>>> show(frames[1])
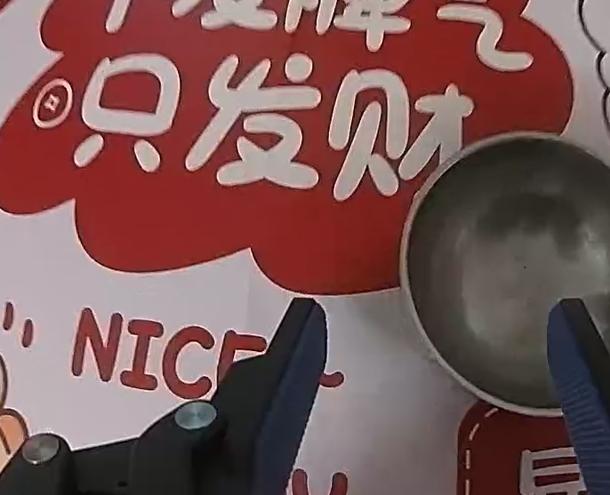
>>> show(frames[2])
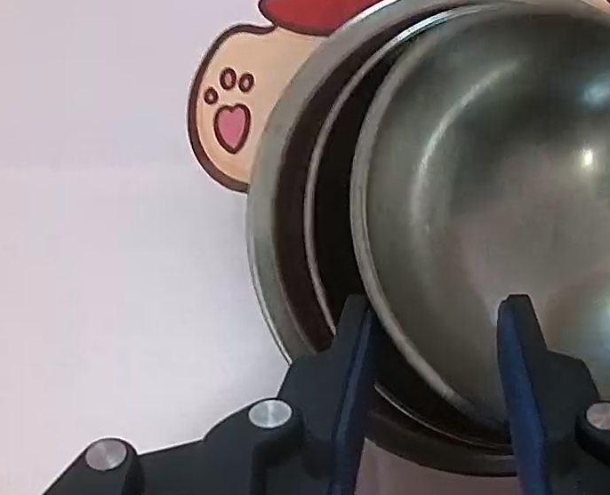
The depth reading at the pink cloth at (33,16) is 8.8 in.
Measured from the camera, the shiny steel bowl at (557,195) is 5.4 in away.
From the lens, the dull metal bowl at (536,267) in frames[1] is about 8.3 in away.
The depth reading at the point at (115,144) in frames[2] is 8.4 in.
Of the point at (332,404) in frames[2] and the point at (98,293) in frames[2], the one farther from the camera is the point at (98,293) in frames[2].
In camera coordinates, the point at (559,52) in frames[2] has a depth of 5.0 in.
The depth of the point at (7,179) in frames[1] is 10.6 in.
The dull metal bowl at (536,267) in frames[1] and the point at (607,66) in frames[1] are 6.2 in apart.
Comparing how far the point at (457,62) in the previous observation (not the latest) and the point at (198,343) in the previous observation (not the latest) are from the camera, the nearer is the point at (198,343) in the previous observation (not the latest).
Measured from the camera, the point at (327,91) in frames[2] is 5.8 in away.
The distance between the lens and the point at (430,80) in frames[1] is 10.9 in.
